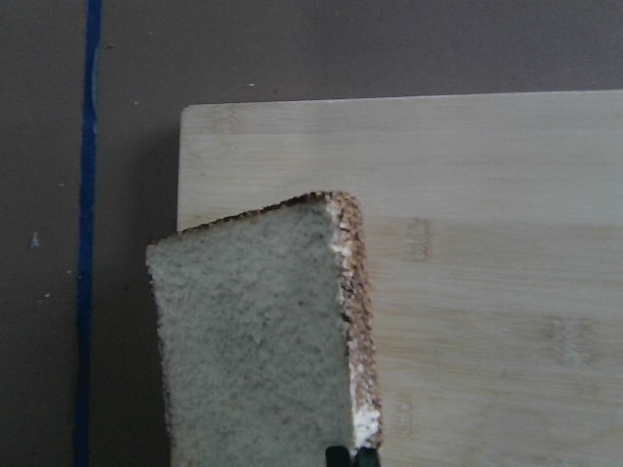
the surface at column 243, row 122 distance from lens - 22.1 cm
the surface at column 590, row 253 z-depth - 18.4 cm
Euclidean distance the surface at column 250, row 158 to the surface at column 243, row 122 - 1.8 cm
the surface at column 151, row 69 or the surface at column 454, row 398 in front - The surface at column 454, row 398
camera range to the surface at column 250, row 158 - 21.9 cm
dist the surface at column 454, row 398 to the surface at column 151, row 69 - 22.4 cm
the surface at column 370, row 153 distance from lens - 20.7 cm
